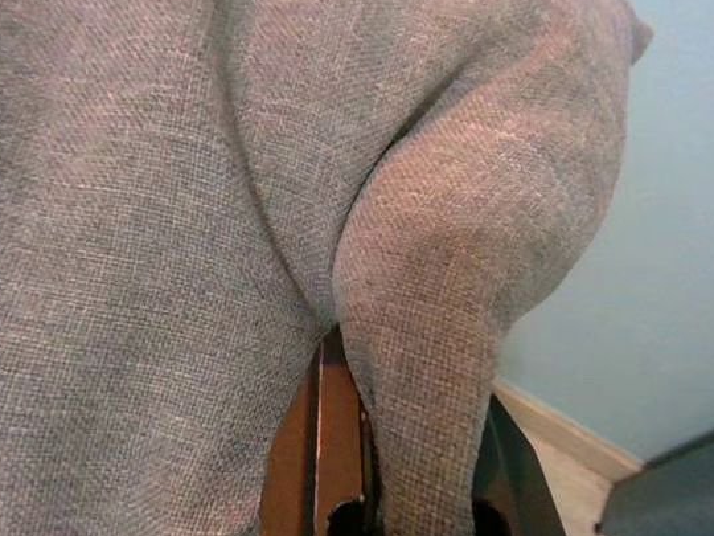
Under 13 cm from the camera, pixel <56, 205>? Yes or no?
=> yes
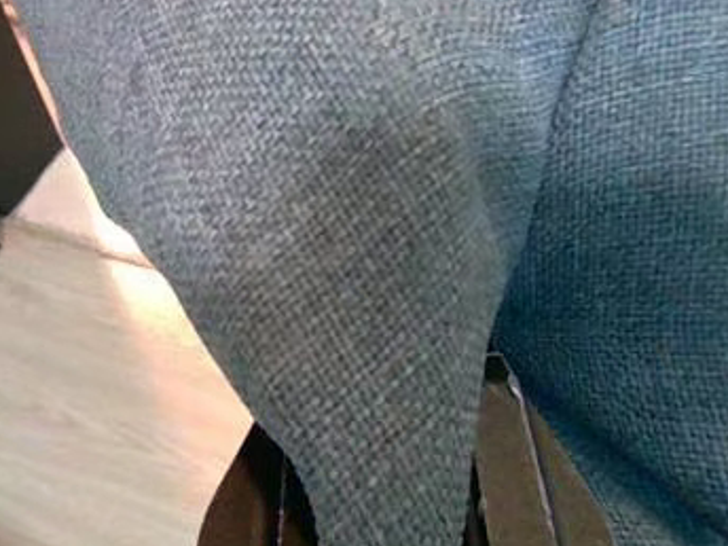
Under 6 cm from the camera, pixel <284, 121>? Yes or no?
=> no
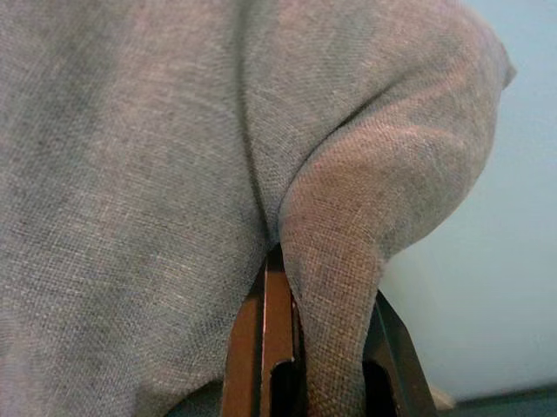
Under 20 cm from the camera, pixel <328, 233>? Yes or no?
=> yes
